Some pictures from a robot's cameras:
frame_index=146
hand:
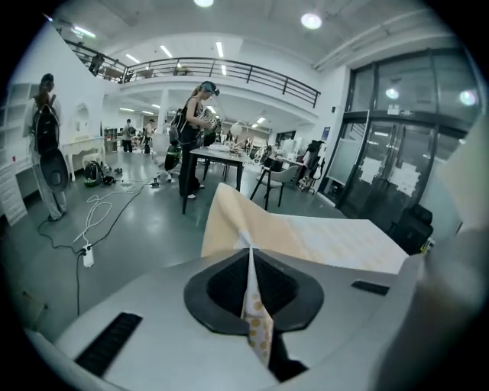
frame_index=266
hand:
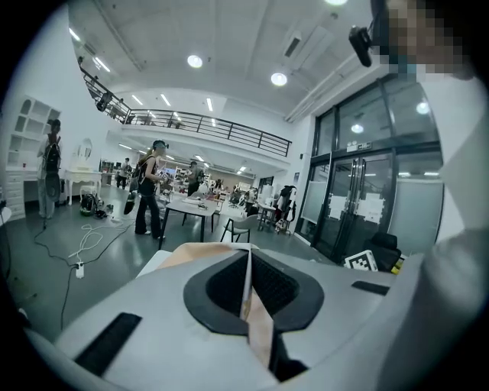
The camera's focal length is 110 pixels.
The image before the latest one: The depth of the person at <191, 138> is 1.28 m.
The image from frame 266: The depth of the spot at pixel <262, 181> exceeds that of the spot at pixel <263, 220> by 2.91 m.
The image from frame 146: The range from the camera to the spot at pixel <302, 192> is 3.20 m.
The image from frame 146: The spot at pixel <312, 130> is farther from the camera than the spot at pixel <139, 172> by 1.59 m.
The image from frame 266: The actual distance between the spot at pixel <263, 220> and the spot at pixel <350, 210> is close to 2.64 m.
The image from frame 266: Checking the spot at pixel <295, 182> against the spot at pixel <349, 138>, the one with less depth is the spot at pixel <349, 138>.
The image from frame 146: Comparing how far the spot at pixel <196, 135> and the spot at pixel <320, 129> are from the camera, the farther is the spot at pixel <320, 129>.
